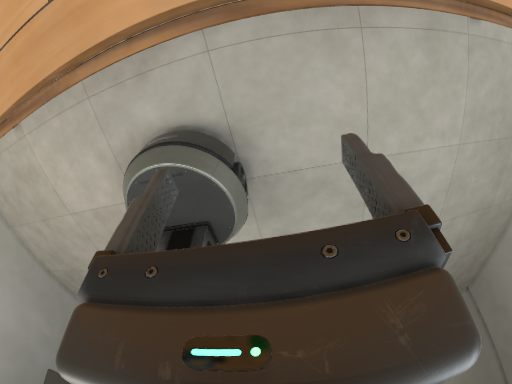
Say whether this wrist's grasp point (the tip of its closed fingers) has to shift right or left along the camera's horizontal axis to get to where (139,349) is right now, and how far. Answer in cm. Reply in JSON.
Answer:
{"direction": "left", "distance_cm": 2.6}

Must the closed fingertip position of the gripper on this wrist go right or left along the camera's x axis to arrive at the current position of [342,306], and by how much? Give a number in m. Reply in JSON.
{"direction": "right", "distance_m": 0.019}

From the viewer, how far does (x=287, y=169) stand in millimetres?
1118

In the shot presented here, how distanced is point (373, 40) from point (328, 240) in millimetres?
1028

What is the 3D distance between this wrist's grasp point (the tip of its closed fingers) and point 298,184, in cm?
103.6

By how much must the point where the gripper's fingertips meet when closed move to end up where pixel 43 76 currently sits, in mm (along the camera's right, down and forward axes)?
(-231, -109, 23)

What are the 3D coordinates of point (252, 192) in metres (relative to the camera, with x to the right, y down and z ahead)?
(-0.017, 0.002, 1.195)

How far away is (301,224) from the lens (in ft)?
4.340

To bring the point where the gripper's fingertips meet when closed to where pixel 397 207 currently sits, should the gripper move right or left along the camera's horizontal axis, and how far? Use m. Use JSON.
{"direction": "right", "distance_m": 0.054}

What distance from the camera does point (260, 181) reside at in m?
1.157

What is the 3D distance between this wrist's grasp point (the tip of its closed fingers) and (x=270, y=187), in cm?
102.8

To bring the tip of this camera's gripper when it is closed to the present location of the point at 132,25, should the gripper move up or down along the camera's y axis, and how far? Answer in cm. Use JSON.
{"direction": "up", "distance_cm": 12.9}

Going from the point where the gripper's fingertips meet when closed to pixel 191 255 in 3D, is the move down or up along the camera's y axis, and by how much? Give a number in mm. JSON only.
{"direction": "down", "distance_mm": 36}

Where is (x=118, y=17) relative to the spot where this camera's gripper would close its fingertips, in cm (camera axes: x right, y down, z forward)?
(-12.1, -13.7, 0.2)

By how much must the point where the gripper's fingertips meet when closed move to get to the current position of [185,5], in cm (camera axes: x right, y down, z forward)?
(-5.8, -14.0, 0.7)

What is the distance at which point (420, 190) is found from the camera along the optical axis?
1187 millimetres

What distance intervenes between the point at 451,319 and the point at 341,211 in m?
1.309

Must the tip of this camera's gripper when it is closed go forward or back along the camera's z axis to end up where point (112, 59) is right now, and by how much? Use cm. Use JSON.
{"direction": "forward", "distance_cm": 7.4}

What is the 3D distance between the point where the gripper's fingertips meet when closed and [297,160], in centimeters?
96.5

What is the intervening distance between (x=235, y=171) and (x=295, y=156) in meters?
0.287
